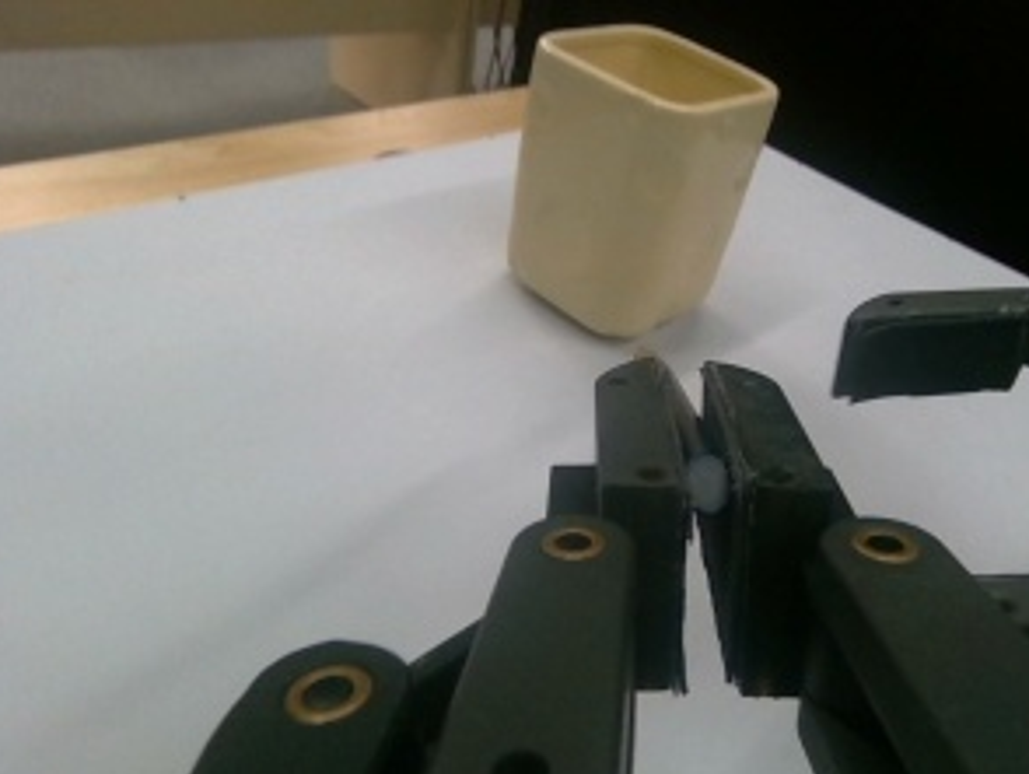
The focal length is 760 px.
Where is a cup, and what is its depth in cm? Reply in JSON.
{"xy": [635, 166], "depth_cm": 29.1}
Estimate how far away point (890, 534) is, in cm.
7.6
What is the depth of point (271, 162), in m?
0.445
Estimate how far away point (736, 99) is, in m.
0.293
